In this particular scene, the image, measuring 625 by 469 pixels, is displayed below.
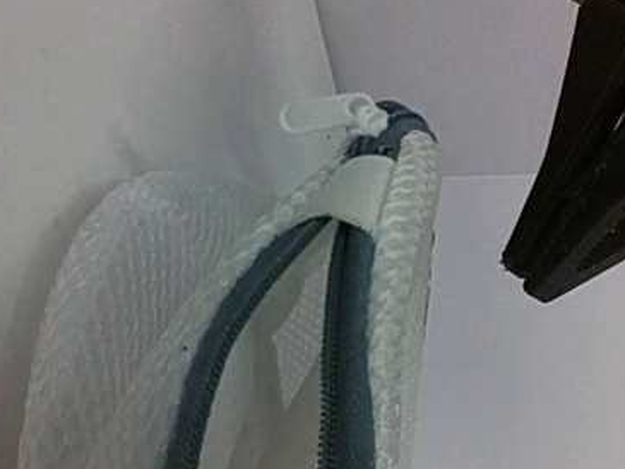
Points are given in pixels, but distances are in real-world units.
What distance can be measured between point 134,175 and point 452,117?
0.597m

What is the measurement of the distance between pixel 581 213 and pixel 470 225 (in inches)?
26.37

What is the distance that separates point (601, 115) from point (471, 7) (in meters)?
0.476

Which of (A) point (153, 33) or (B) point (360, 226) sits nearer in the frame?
(B) point (360, 226)

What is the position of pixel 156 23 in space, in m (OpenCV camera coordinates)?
(-0.056, -0.076, 0.198)

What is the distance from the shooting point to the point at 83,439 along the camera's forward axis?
12.2cm

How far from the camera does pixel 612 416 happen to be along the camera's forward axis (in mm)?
640

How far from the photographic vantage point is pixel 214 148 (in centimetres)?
25.3

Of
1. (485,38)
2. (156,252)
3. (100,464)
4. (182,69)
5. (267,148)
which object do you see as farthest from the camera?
(485,38)

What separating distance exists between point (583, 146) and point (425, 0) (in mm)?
467

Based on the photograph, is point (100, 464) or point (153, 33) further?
point (153, 33)

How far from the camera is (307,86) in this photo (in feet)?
1.582

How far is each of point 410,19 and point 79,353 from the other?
0.529 metres

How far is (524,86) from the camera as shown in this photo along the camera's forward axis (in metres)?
0.652

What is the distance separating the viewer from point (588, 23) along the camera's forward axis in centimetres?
13.1

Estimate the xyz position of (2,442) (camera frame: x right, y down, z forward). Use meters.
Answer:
(-0.065, 0.041, 0.106)

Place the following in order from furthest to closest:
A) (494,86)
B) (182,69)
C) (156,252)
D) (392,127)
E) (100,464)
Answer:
(494,86), (182,69), (156,252), (392,127), (100,464)

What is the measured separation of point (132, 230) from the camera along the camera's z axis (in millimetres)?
161

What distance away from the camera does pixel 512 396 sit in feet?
2.212

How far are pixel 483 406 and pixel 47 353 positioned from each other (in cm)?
64.3

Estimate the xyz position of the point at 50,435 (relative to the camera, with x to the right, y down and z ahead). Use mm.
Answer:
(-58, 42, 114)

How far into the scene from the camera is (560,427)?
647 millimetres

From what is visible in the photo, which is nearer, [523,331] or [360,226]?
[360,226]
